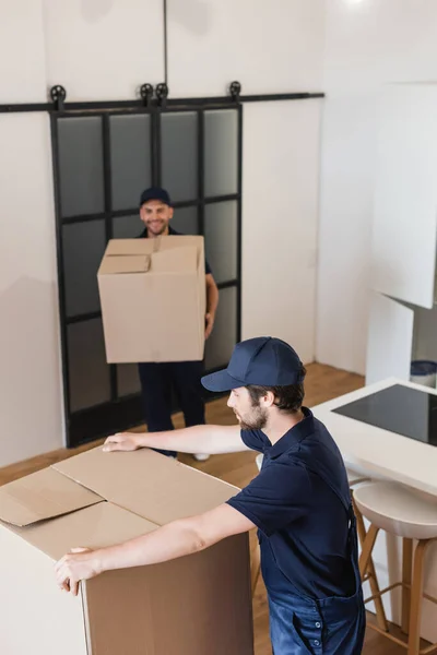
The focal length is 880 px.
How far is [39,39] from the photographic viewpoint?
165 inches

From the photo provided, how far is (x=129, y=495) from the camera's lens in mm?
2172

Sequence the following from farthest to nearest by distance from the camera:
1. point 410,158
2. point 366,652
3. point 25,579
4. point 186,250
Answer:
point 410,158, point 186,250, point 366,652, point 25,579

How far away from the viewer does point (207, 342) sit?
17.8ft

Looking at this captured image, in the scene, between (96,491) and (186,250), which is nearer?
(96,491)

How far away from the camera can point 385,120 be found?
4.68 metres

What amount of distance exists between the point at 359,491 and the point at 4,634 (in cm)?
129

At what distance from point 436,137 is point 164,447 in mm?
2665

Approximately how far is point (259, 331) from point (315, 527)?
3.72 meters

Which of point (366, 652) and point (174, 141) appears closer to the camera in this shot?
point (366, 652)

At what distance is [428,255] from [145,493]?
2864 millimetres

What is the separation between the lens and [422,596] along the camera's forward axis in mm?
2965

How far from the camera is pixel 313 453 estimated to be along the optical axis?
2.06 metres

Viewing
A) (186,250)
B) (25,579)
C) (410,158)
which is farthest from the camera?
(410,158)

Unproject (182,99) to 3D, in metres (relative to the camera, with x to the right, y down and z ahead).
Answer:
(-0.20, -1.26, 4.89)

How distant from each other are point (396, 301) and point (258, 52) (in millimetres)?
1703

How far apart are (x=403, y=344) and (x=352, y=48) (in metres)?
1.93

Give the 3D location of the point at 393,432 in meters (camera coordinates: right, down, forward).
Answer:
(0.63, 0.38, 3.16)

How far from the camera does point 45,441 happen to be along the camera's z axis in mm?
4691

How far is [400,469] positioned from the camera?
2857 millimetres

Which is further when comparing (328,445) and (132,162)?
(132,162)

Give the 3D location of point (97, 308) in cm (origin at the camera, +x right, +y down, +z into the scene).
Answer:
(-65, -10, 479)

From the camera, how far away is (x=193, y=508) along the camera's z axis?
83.1 inches
